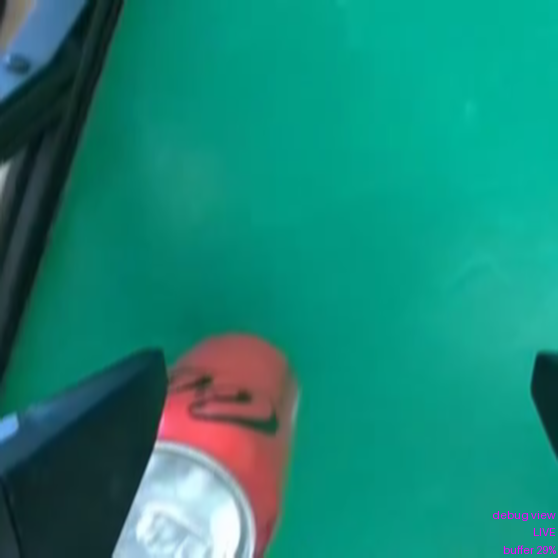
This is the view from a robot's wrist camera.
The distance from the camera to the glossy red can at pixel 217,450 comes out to fourteen centimetres.
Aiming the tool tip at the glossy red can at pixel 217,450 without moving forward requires four centimetres left and four centimetres down.
